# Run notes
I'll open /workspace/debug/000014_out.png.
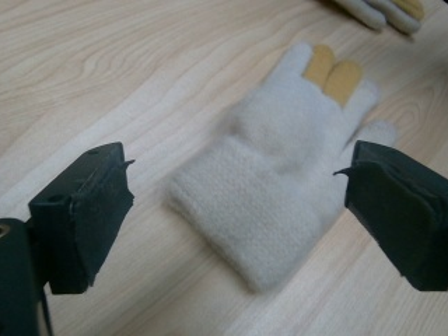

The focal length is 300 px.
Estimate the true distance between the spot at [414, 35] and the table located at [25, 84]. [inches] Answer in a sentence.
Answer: The distance is about 14.7in.
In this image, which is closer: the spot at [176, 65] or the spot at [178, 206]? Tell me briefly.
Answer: The spot at [178, 206], it seems.
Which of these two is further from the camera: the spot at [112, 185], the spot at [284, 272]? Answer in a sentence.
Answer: The spot at [284, 272] is farther.
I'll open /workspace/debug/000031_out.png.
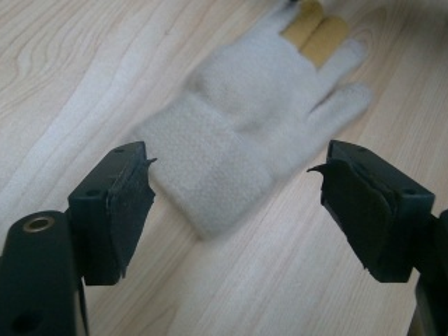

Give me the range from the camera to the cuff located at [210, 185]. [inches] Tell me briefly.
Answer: 6.4in or so.
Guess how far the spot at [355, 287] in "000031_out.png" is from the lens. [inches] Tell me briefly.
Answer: 7.3in.
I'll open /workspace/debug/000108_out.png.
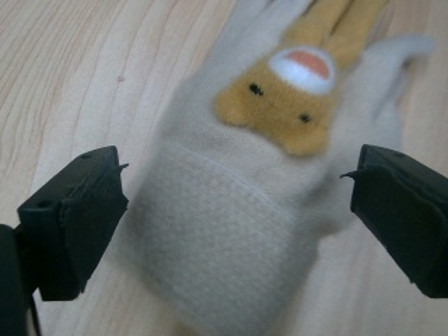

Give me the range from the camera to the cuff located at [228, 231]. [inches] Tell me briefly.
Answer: Somewhere near 4.0in.
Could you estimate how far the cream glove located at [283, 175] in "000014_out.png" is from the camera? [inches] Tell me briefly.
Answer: 6.8in.
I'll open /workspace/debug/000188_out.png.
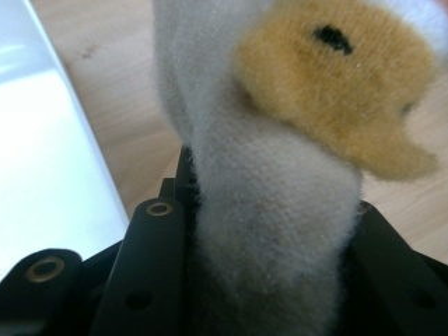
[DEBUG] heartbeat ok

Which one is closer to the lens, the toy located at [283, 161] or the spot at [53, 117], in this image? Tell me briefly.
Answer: The toy located at [283, 161], by the look of it.
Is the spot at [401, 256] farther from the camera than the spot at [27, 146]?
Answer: no
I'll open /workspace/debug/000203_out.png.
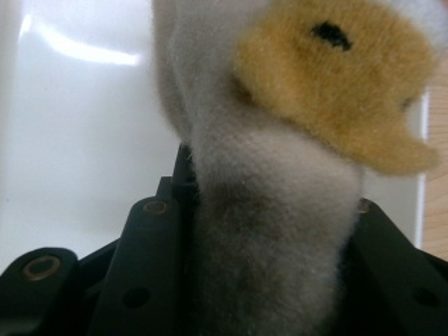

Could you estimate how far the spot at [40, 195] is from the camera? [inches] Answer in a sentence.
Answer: That's 6.9in.
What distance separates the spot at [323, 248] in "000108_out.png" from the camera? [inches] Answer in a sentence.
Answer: I'd estimate 5.6in.
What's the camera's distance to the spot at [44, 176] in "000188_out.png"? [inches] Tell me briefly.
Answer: 9.2in from the camera.
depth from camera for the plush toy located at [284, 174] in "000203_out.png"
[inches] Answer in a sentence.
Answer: It's 2.4in away.
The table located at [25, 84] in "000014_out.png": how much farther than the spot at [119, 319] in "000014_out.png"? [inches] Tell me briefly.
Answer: Close to 1.6in.
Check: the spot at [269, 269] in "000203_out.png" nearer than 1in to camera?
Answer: no
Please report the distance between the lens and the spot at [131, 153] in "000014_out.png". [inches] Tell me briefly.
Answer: 6.7in from the camera.
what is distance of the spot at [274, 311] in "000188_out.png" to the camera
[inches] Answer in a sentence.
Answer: I'd estimate 2.6in.
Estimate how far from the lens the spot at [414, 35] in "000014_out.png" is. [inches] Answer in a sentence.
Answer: It's 13.1in away.
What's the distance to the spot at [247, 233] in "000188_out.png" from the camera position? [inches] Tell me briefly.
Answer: Somewhere near 2.6in.
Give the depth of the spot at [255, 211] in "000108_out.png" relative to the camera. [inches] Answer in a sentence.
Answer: It's about 4.0in away.
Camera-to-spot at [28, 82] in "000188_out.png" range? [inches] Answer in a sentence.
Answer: The depth is 9.2in.
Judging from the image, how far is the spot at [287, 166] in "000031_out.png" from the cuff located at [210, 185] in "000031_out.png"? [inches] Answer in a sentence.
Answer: I'd say 2.1in.
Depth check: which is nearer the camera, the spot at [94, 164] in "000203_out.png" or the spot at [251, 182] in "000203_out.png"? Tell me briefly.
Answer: The spot at [251, 182] in "000203_out.png", by the look of it.
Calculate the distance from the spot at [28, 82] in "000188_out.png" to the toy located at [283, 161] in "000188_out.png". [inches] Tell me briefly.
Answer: roughly 9.7in
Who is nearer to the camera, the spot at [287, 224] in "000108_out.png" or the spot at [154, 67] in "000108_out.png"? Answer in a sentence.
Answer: The nearer one is the spot at [287, 224] in "000108_out.png".
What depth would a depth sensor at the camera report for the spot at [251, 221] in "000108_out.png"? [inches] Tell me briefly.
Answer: Around 4.0in.
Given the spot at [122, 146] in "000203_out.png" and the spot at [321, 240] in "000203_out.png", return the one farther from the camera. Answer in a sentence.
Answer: I think the spot at [122, 146] in "000203_out.png".
